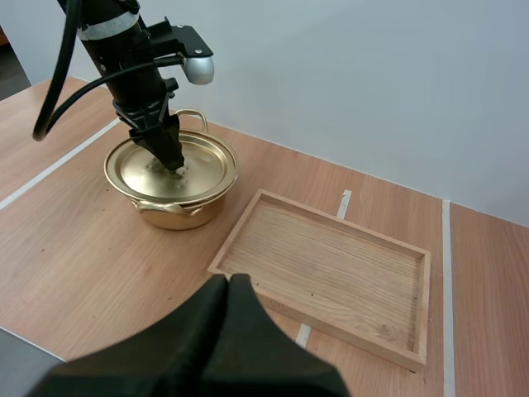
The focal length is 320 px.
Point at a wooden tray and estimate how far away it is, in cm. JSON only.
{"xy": [353, 283], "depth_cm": 40.9}
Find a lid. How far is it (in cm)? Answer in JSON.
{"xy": [133, 169], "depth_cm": 41.8}
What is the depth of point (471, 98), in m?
0.432
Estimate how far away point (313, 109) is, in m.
0.531
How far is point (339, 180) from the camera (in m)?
0.555
